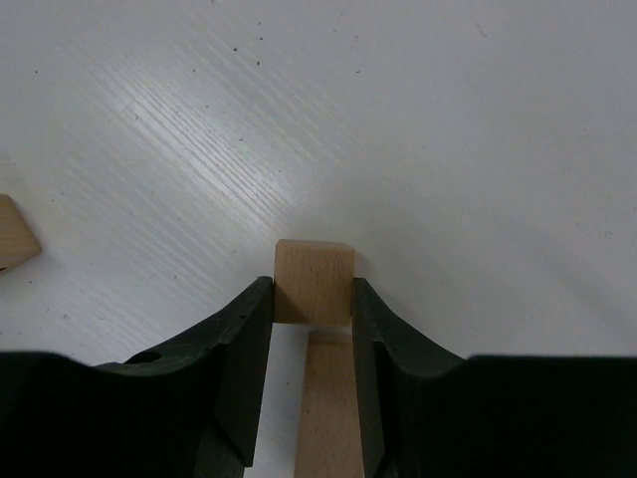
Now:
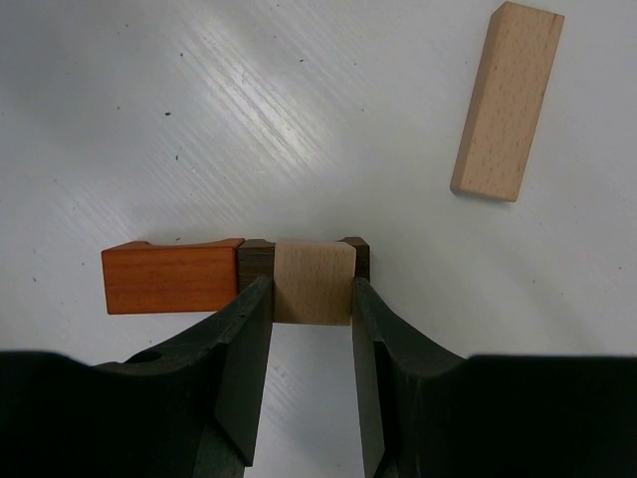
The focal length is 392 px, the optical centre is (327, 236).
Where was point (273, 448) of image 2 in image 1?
out of view
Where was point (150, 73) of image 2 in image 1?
out of view
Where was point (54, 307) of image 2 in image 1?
out of view
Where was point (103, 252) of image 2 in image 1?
out of view
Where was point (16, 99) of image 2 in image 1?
out of view
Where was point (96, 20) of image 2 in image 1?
out of view
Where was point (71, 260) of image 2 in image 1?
out of view
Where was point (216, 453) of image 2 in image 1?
on the gripper
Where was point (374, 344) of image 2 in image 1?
on the gripper
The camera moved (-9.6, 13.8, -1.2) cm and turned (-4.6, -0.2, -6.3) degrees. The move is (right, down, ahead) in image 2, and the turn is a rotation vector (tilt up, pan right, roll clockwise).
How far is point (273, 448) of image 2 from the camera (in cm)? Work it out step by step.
Match in image 1: out of view, so can't triangulate
Depth ≈ 21.7 cm
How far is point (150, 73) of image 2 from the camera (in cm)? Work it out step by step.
Match in image 1: out of view, so can't triangulate
Depth ≈ 18.9 cm
